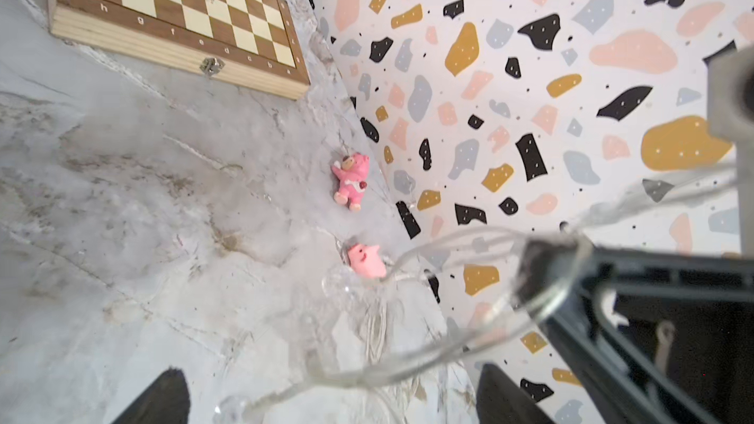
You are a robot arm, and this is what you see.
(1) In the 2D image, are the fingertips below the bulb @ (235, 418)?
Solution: nope
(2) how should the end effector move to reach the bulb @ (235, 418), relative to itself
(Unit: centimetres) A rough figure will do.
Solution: left by 7 cm / down by 16 cm / forward by 9 cm
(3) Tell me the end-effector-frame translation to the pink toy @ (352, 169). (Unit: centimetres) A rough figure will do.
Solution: right by 2 cm / down by 9 cm / forward by 32 cm
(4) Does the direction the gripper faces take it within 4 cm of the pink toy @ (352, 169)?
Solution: nope
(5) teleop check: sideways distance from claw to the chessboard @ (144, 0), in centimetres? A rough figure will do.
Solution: left by 16 cm
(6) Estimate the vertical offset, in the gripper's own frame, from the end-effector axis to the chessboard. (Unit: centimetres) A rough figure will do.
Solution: up by 8 cm
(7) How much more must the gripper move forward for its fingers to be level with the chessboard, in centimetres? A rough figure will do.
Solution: approx. 26 cm
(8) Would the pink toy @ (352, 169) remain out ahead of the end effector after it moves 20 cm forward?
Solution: yep
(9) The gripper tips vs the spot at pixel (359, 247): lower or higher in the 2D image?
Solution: lower
